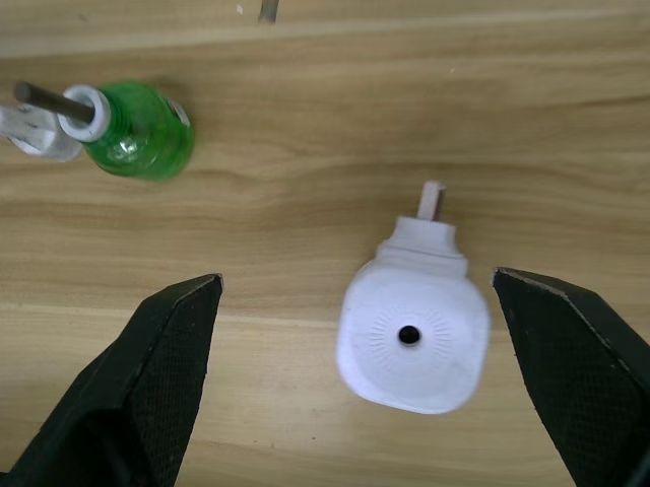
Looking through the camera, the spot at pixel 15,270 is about 20.1 centimeters away.
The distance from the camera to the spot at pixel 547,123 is 16.2 centimeters.
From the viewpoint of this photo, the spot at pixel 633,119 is 15.7 centimeters away.
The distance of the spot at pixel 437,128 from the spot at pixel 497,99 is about 2.7 centimeters.
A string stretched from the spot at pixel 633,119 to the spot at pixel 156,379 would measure 19.3 centimeters.
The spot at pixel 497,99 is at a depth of 16.4 centimeters.
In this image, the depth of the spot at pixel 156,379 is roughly 6.4 centimeters.
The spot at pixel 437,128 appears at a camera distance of 16.9 centimeters.
